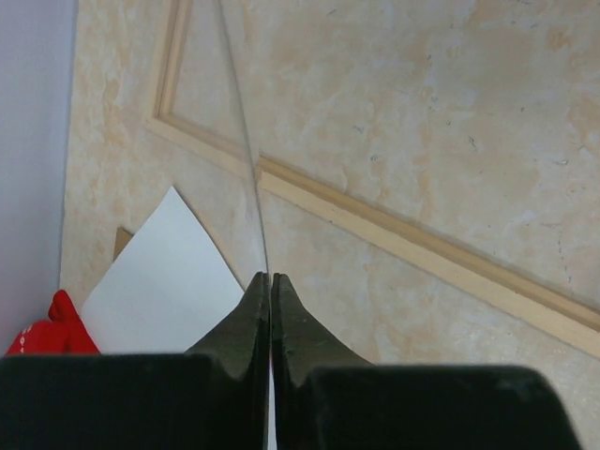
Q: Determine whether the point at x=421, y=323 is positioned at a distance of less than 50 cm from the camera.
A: Yes.
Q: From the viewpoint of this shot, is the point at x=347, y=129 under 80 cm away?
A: Yes.
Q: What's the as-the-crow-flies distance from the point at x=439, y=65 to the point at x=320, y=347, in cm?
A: Somewhere around 25.7 cm.
